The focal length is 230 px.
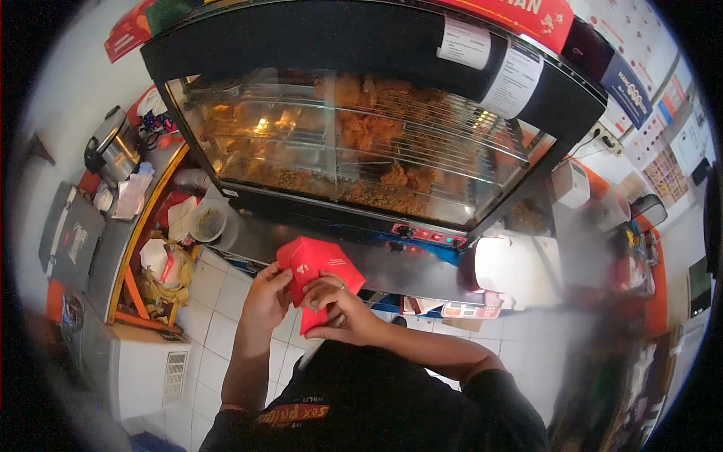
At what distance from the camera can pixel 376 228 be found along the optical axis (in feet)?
2.303

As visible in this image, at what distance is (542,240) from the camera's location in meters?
0.792

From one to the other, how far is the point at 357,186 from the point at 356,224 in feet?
0.382

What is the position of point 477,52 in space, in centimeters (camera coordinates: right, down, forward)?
(12.4, -19.0, 18.9)

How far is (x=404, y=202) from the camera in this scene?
668 millimetres

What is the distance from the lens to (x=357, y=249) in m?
0.823

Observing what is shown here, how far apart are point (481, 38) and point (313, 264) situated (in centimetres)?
40.5

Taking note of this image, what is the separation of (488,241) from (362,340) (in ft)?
1.950

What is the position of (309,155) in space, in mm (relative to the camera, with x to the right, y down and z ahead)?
(-167, -189, 640)

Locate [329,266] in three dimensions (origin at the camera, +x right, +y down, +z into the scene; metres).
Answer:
(-0.068, 0.083, 0.409)

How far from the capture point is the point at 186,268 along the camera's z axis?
112.4 centimetres

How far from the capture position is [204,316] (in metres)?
1.286

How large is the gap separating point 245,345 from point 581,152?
158.4 centimetres

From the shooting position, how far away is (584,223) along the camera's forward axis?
902 mm

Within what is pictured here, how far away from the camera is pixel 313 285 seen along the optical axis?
0.329 metres

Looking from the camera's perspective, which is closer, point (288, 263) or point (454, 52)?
point (454, 52)

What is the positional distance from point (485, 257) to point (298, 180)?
641mm

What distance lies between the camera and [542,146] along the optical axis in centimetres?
33.9

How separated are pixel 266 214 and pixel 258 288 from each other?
48.5 cm
